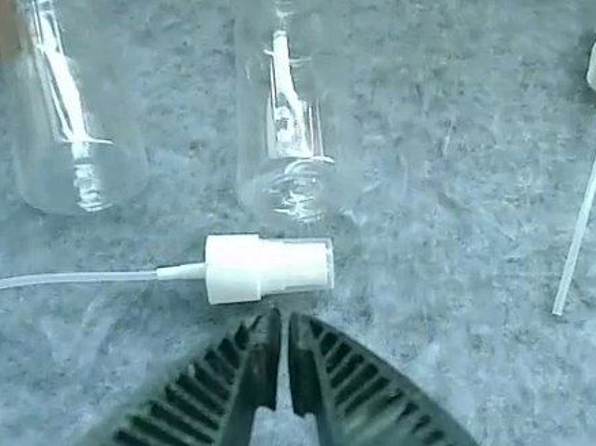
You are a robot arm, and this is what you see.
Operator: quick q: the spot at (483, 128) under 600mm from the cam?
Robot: Yes
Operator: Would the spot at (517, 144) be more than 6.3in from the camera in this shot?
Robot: Yes
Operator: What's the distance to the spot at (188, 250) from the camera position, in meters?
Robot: 0.217
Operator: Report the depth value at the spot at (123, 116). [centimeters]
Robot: 22.9
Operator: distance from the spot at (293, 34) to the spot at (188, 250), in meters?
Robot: 0.108
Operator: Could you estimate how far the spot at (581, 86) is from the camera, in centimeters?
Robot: 24.7
